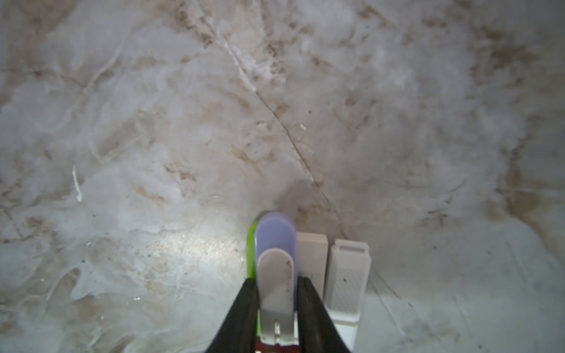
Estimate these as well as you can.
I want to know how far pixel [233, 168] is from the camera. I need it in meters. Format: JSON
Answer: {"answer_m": 0.096}
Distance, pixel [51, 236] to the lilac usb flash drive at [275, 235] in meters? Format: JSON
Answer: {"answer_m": 0.130}
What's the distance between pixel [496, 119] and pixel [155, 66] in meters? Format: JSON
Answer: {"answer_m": 0.151}
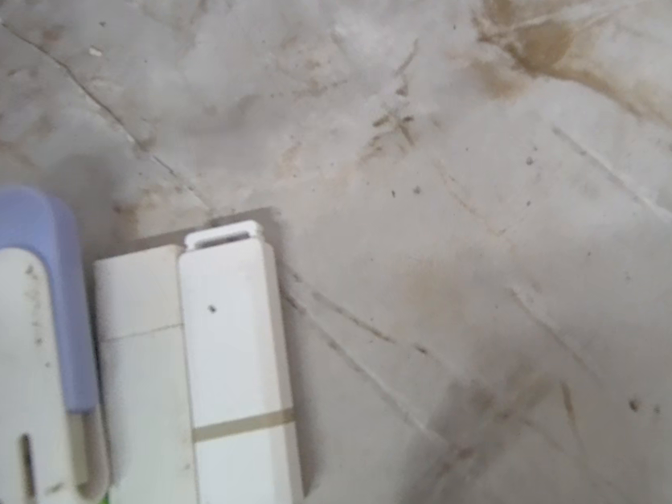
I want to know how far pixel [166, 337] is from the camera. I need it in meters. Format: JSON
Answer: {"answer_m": 0.121}
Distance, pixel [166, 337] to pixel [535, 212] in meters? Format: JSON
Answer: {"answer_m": 0.079}
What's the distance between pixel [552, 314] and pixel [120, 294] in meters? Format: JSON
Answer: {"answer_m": 0.089}
